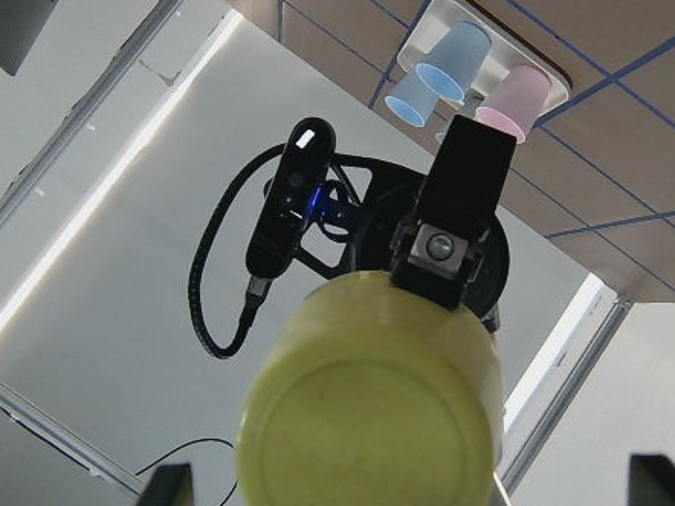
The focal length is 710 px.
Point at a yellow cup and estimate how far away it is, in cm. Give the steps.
Location: (370, 428)
Opposite edges: (255, 381), (491, 484)
Size in the image = √((491 − 255)² + (484 − 381)²) = 257 px
Real size ≈ 6.4 cm
Distance = focal length × real size / size in the image = 710 × 6.4 / 257 = 17.7 cm
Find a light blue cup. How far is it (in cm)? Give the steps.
Location: (451, 66)
Opposite edges: (434, 89), (486, 32)
Size in the image = √((486 − 434)² + (89 − 32)²) = 77 px
Real size ≈ 10.2 cm
Distance = focal length × real size / size in the image = 710 × 10.2 / 77 = 94.1 cm
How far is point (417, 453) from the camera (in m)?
0.18
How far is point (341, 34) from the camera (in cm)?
126.6
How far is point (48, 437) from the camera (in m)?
1.41
